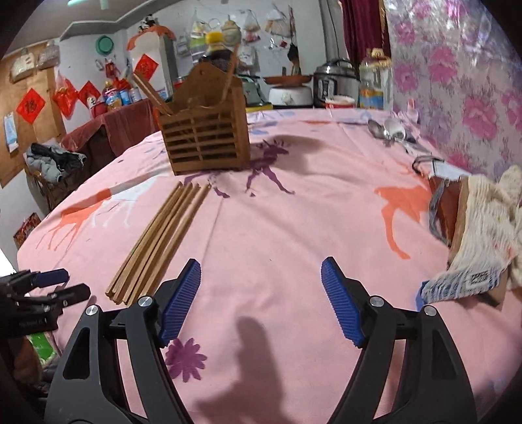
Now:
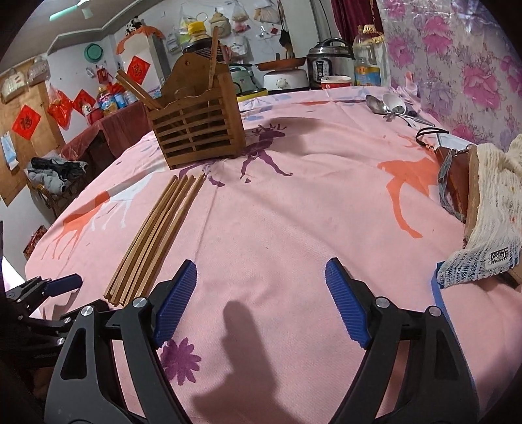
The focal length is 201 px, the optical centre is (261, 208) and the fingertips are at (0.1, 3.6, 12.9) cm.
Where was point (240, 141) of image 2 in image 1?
[245, 155]
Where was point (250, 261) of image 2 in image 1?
[254, 270]
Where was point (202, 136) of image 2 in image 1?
[209, 146]
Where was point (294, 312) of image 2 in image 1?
[295, 319]
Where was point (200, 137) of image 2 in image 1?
[207, 147]
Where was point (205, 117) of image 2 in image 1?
[215, 128]
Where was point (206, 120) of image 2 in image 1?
[215, 131]
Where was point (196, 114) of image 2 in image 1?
[206, 125]
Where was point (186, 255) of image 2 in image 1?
[191, 257]
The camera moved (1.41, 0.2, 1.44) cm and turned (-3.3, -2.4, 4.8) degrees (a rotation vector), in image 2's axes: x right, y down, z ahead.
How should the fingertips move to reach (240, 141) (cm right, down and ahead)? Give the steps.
Match in image 1: (245, 155)
Lens distortion: small
Corrected for the turn = (245, 155) rotated by (3.3, 2.4, -4.8) degrees = (248, 144)
Disparity in x = 248 - 240 = 8 px, too small to triangulate
Estimated depth: about 32.0 cm
Right of the camera: about -3.5 cm
Down from the camera: about -11.2 cm
Offset = (right, down, depth) - fingertips = (-3.5, -11.2, 32.0) - (0.1, 3.6, 12.9) = (-3.6, -14.8, 19.1) cm
Would the fingertips close on that exact spot? no
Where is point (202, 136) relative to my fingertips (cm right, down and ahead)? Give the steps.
Match in image 1: (209, 146)
Lens distortion: small
Corrected for the turn = (209, 146) rotated by (3.3, 2.4, -4.8) degrees = (211, 138)
Disparity in x = 211 - 202 = 9 px, too small to triangulate
Estimated depth: about 30.1 cm
Right of the camera: about -9.6 cm
Down from the camera: about -11.7 cm
Offset = (right, down, depth) - fingertips = (-9.6, -11.7, 30.1) - (0.1, 3.6, 12.9) = (-9.7, -15.3, 17.2) cm
Would the fingertips close on that exact spot? no
